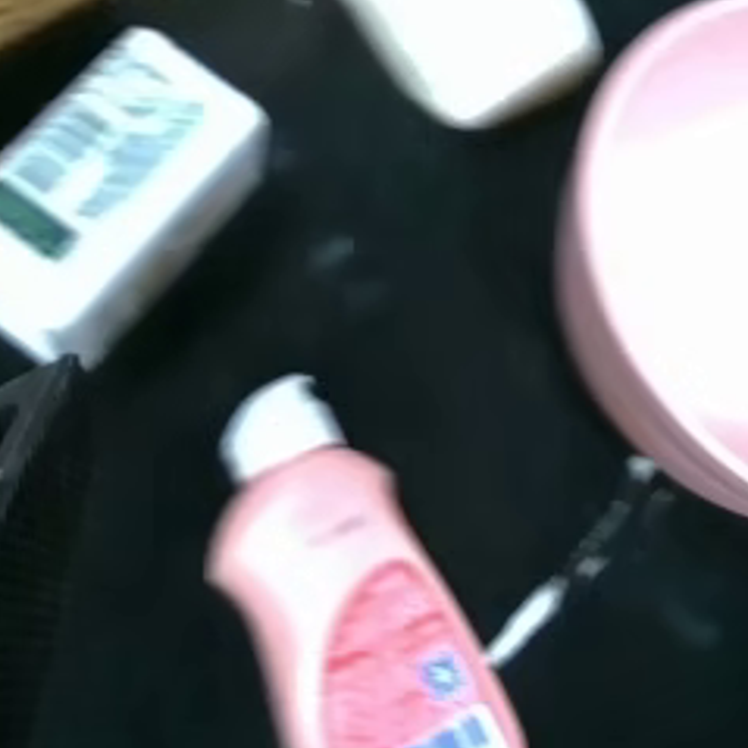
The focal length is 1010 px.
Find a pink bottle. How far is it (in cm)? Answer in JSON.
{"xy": [399, 730], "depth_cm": 23.4}
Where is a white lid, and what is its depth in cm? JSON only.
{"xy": [283, 424], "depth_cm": 25.8}
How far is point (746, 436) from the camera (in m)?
0.300
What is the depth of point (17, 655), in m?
0.095
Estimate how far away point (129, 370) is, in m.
0.274
